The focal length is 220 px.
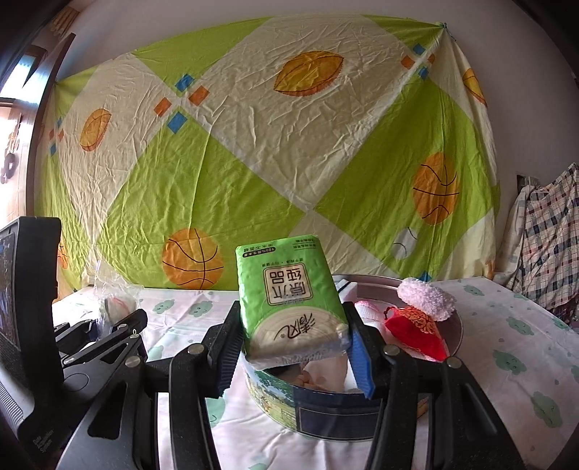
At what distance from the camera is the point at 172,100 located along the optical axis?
13.66 inches

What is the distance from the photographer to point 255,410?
0.580ft

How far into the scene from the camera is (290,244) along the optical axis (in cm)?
12.1

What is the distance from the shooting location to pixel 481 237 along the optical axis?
389 mm

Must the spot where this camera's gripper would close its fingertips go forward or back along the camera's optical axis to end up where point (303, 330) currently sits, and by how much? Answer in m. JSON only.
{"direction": "back", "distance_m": 0.036}

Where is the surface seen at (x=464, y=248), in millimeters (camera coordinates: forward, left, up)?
(431, -426, 0)

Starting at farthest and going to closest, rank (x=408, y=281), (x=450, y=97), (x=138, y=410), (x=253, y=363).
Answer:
(x=450, y=97) → (x=408, y=281) → (x=253, y=363) → (x=138, y=410)

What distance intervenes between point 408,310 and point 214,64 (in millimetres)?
566

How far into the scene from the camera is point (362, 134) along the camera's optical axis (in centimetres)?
36.9

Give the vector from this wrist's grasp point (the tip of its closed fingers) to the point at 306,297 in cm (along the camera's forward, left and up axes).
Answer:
(-2.7, -0.6, 1.4)

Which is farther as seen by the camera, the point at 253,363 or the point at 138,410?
the point at 253,363

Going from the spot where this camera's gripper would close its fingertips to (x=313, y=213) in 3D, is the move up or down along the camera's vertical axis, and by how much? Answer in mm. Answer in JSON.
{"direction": "up", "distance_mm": 104}

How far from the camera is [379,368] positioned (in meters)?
0.07

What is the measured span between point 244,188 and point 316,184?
0.13 metres

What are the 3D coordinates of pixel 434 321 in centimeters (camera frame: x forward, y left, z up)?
(21.6, -16.9, -8.6)

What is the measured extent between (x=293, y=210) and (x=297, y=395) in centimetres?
33.0

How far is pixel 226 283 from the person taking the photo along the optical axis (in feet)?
1.54

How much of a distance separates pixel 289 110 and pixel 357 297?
0.36 meters

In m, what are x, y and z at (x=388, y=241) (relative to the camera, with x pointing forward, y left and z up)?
(0.442, -0.204, 0.016)

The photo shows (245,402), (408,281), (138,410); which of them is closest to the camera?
(138,410)

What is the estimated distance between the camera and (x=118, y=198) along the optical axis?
394 millimetres

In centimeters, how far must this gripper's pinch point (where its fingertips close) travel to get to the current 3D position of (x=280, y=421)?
12.2

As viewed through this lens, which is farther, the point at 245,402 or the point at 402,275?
the point at 402,275

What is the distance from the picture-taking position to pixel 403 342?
20.0 centimetres

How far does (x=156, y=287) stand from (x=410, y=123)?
70.4cm

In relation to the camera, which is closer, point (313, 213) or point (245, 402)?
point (245, 402)

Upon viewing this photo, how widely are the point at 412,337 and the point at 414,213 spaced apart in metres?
0.31
